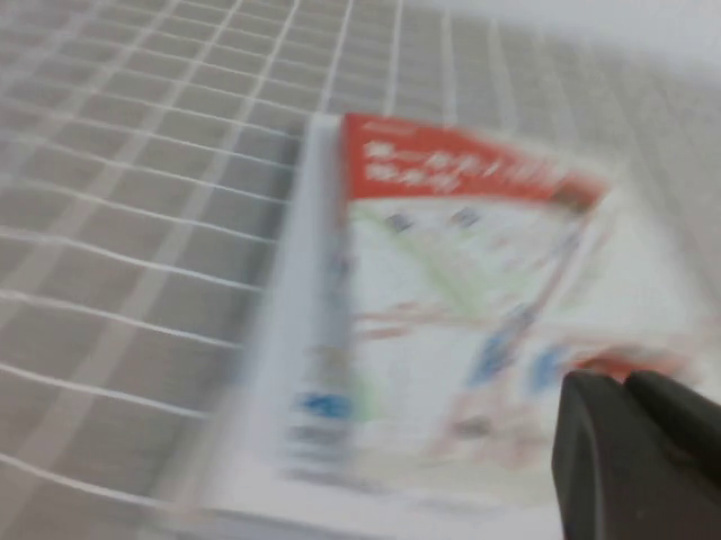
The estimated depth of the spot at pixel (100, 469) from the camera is 0.230 metres.
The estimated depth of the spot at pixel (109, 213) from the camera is 0.342 metres.
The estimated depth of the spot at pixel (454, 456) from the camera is 0.232 metres.
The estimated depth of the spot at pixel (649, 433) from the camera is 0.088 metres.
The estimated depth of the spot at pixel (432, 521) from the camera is 0.229 metres.
